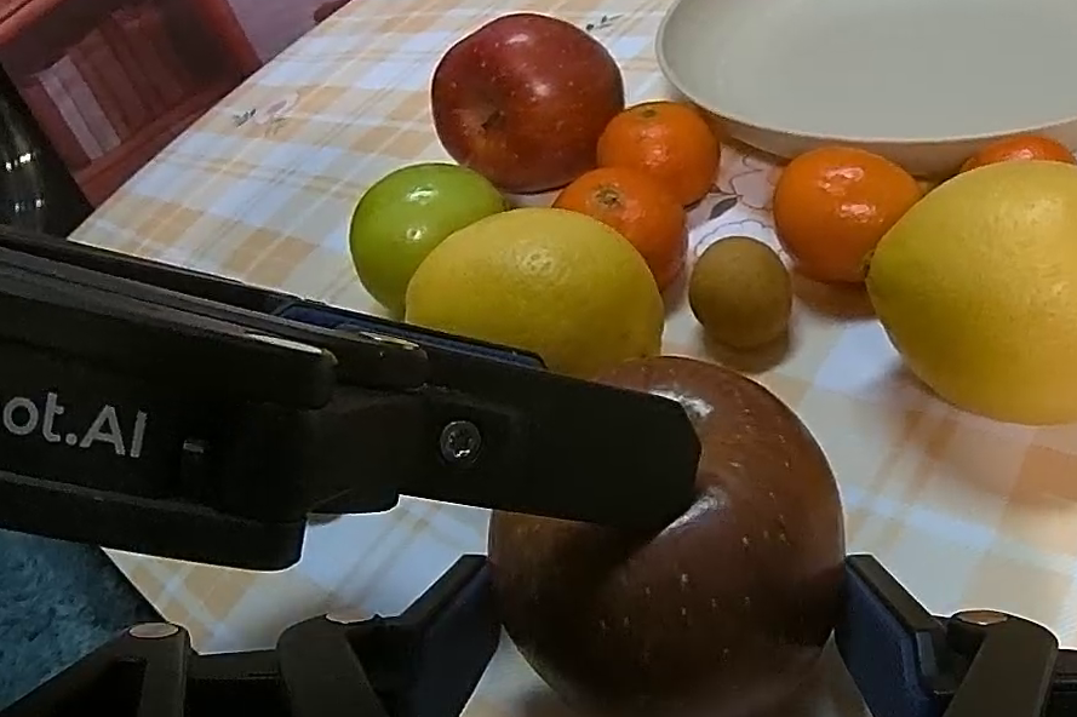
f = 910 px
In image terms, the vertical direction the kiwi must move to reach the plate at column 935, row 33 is up.
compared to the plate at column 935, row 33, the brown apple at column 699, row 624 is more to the left in this shot.
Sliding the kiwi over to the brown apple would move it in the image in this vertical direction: down.
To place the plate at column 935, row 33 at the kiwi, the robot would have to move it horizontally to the left in the image.
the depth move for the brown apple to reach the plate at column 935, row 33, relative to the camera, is farther
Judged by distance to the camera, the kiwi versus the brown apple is farther.
